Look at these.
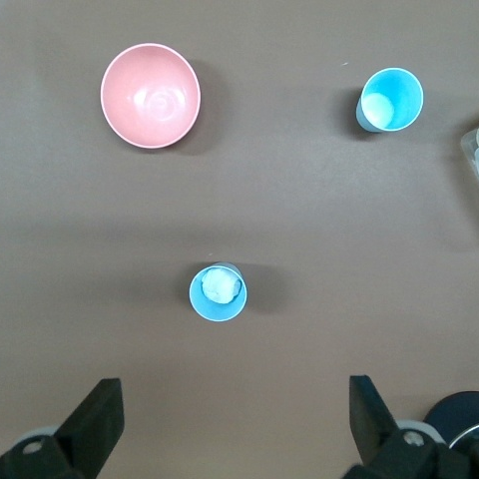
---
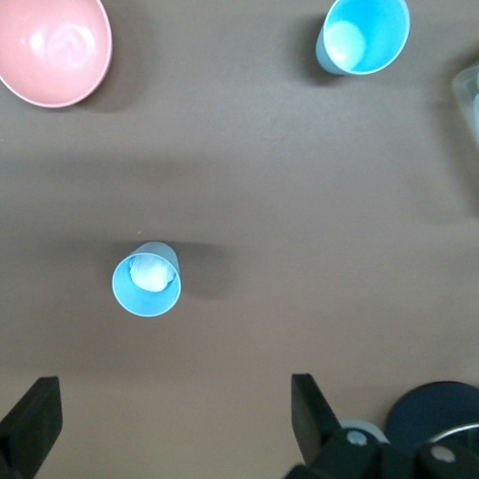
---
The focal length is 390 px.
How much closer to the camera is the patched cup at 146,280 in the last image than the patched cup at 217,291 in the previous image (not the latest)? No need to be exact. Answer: 8cm.
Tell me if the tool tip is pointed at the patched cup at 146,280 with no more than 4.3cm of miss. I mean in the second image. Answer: No.
